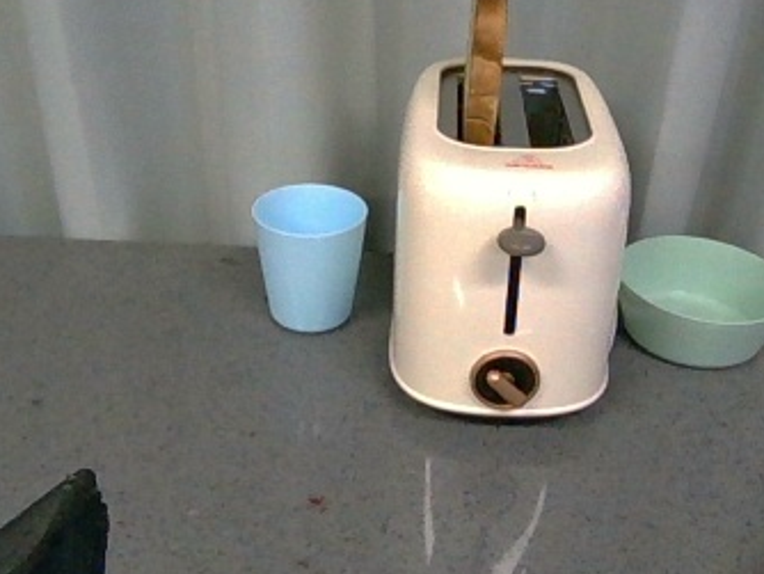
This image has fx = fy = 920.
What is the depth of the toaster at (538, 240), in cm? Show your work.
Physical size ≈ 12.5 cm
Opposite edges: (396, 230), (622, 247)
Size in pixels = √((622 − 396)² + (247 − 230)²) = 227 px
Distance from the camera = focal length × physical size / size in pixels = 920 × 12.5 / 227 = 50.7 cm
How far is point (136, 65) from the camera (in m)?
0.690
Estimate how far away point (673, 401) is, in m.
0.589
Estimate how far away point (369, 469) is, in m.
0.523
